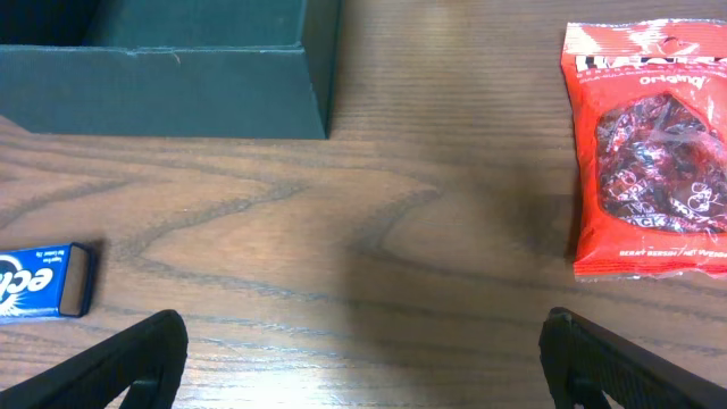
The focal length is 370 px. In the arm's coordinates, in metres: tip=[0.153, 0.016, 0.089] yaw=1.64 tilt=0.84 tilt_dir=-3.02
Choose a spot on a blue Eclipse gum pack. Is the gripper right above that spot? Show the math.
Blue Eclipse gum pack: pixel (47, 273)
Spot straight below the gripper: (370, 349)
Gap right in the picture ≈ -0.166 m
Gap up in the picture ≈ 0.035 m
Picture right, in the arm's axes = (cos(yaw), sin(yaw)) = (cos(1.64), sin(1.64)) = (-0.069, 0.998)
Picture up, in the arm's axes = (-sin(yaw), cos(yaw)) = (-0.998, -0.069)
Move = gap right × picture right + gap up × picture up = -0.166 × (-0.069, 0.998) + 0.035 × (-0.998, -0.069) = (-0.023, -0.168) m
Goal = tip + move = (0.153, 0.016) + (-0.023, -0.168) = (0.130, -0.152) m
Length of the move = √((-0.023)² + (-0.168)²) = 0.170 m
Lined up (within 0.02 m)? 0.170 ≥ 0.02, so no
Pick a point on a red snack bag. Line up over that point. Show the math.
Red snack bag: pixel (644, 68)
Spot straight below the gripper: (370, 349)
Gap right in the picture ≈ 0.163 m
Gap up in the picture ≈ 0.154 m
Picture right, in the arm's axes = (cos(yaw), sin(yaw)) = (cos(1.64), sin(1.64)) = (-0.069, 0.998)
Picture up, in the arm's axes = (-sin(yaw), cos(yaw)) = (-0.998, -0.069)
Move = gap right × picture right + gap up × picture up = 0.163 × (-0.069, 0.998) + 0.154 × (-0.998, -0.069) = (-0.165, 0.152) m
Goal = tip + move = (0.153, 0.016) + (-0.165, 0.152) = (-0.012, 0.168) m
Length of the move = √((-0.165)² + 0.152²) = 0.224 m
Lined up before the move (within 0.02 m)? 0.224 ≥ 0.02, so no
